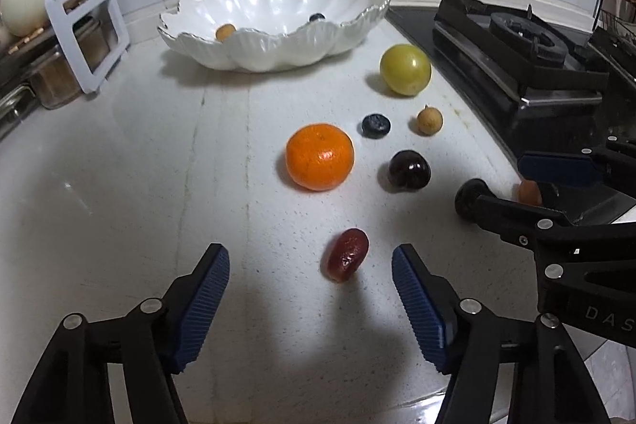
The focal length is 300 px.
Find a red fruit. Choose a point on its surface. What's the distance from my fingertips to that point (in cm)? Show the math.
Where the fingertips would meet: at (309, 247), depth ≈ 13.1 cm
Red fruit: at (347, 254), depth ≈ 15.1 cm
Forward = object depth - fingertip depth = 15.1 - 13.1 = 2.0 cm
Right of the fingertips ≈ 2.0 cm
Down from the fingertips ≈ 0.9 cm
Total distance = sqrt(forward^2 + right^2 + down^2) = sqrt(2.0^2 + 2.0^2 + 0.9^2) = 3.0 cm
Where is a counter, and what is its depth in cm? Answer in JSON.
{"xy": [73, 181], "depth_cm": 22.2}
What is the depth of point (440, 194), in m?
0.188
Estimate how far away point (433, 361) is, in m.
0.065
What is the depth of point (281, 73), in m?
0.303
